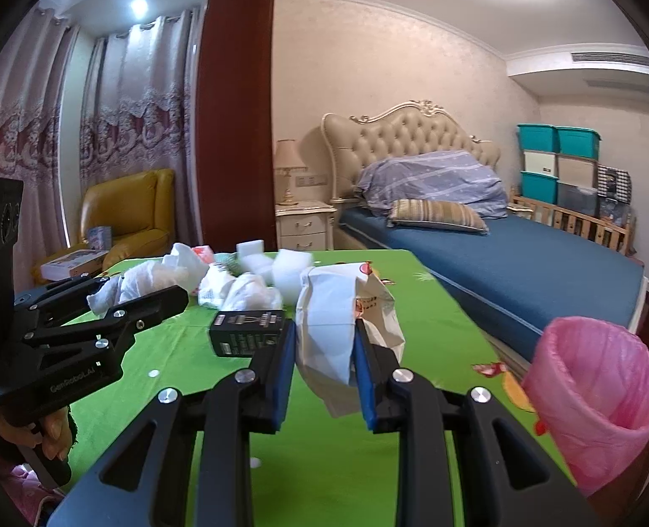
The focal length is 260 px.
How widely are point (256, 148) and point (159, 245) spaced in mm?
900

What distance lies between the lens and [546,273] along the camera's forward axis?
0.720 metres

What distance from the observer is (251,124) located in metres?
0.754

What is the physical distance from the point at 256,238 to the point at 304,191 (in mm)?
1265

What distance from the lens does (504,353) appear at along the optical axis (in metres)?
0.619

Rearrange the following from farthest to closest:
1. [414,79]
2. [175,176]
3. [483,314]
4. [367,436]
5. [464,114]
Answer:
[464,114] > [414,79] > [175,176] > [483,314] > [367,436]

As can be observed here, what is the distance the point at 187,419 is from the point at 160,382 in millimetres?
218

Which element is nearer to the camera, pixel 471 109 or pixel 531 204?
pixel 471 109

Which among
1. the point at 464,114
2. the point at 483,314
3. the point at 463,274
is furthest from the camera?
the point at 464,114

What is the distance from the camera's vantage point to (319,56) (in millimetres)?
1715

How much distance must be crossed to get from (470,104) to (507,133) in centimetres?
73.9

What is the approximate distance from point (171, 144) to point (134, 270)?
1903mm

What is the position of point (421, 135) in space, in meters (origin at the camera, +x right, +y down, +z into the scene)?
(0.865, -1.142, 2.001)

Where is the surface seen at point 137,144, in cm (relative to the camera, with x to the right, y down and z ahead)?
(-144.8, -92.5, 146.1)

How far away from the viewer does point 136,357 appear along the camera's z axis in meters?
0.245

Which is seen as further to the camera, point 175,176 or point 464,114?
point 464,114

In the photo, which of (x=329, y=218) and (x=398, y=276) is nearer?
(x=398, y=276)

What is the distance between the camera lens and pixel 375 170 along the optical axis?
65.66 inches

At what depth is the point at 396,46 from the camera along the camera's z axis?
179.3 centimetres

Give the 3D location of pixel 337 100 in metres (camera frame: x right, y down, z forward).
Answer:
(0.108, -1.366, 1.871)

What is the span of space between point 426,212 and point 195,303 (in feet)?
4.001

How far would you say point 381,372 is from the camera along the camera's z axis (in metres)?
0.080

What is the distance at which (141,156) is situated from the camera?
1.502 m
